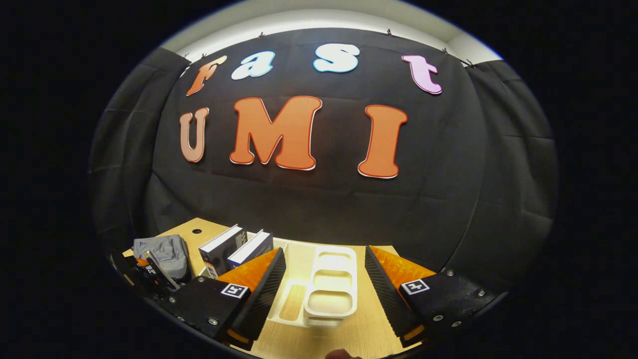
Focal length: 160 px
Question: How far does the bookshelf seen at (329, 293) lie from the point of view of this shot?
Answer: 248mm.

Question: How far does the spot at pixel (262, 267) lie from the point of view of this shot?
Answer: 107mm.

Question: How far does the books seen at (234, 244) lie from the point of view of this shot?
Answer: 309mm.

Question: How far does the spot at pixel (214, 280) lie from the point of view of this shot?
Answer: 67mm.

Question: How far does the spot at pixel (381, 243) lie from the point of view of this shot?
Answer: 668mm.

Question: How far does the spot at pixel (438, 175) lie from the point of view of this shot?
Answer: 540mm.

